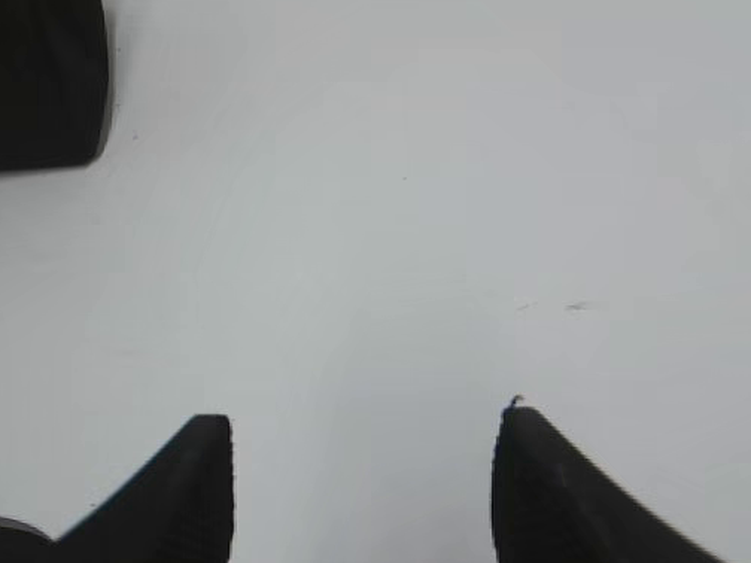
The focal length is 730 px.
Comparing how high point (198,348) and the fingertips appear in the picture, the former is higher.
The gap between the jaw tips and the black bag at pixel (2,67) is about 0.351 metres.
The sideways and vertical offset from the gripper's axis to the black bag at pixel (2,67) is 0.180 metres to the left and 0.034 metres up.
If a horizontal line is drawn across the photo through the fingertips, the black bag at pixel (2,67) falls above it.
